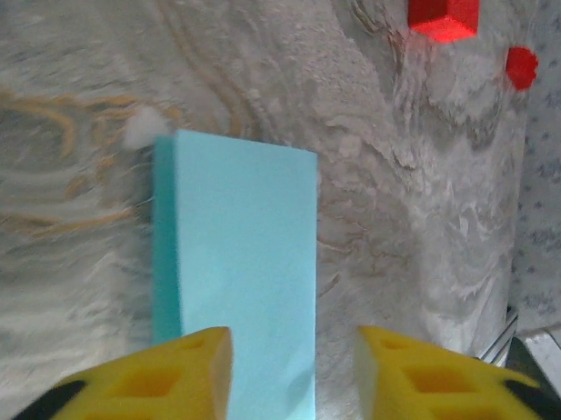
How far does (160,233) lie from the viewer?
0.149 m

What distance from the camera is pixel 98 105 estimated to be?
0.128 m

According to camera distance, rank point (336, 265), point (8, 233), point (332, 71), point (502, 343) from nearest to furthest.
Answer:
point (8, 233) < point (332, 71) < point (336, 265) < point (502, 343)

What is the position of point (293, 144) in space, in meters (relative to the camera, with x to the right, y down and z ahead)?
(0.007, -0.036, 0.196)

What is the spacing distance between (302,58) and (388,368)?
0.170 metres

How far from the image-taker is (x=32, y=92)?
0.114 metres

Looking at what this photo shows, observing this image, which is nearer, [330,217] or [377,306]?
[330,217]

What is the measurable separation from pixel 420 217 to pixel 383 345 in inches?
10.28

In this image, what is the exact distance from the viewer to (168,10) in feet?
0.462

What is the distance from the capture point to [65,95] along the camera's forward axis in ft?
0.395

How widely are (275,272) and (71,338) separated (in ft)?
0.320

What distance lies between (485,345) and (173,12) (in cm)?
58.1

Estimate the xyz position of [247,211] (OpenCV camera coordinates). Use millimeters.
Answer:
(-16, 1, 176)

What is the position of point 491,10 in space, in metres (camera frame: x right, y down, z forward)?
(0.228, -0.216, 0.379)

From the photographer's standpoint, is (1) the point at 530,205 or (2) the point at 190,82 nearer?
(2) the point at 190,82

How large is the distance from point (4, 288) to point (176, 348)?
7.6cm

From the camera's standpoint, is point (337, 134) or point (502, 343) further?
point (502, 343)

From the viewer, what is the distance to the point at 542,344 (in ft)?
0.382

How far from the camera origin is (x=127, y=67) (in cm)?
13.3

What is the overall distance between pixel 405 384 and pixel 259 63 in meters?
0.155

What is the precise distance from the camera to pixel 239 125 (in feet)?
0.560

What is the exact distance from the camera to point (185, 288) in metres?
0.154

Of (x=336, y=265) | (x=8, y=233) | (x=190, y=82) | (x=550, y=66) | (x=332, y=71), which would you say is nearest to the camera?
(x=8, y=233)
